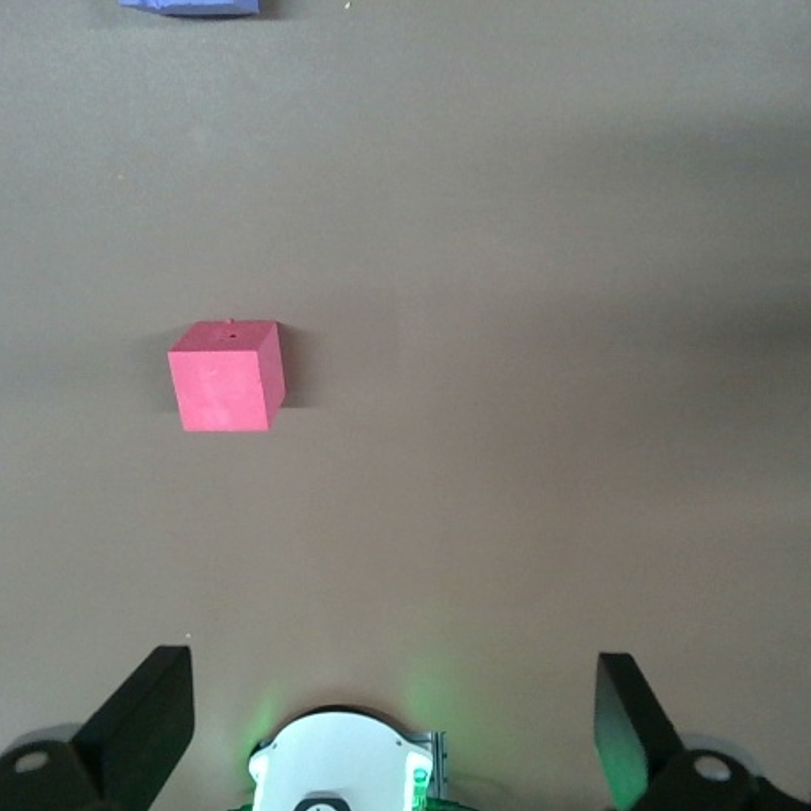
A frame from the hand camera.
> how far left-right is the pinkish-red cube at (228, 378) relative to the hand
left by 129mm
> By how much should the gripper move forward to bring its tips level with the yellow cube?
not in the image
